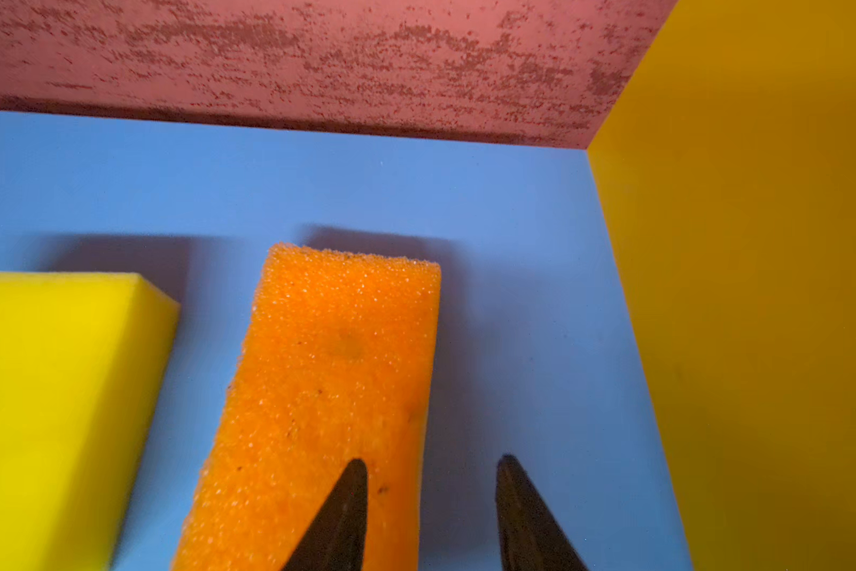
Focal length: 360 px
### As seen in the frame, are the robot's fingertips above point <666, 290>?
No.

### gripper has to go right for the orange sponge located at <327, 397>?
no

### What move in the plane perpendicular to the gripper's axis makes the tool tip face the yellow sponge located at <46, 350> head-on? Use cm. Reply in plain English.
The offset is 11.2 cm left and 2.0 cm up.

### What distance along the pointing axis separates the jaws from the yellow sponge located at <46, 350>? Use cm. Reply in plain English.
Still 2.6 cm.

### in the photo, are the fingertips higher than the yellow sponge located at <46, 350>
No.

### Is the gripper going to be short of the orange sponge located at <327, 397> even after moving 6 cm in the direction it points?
no

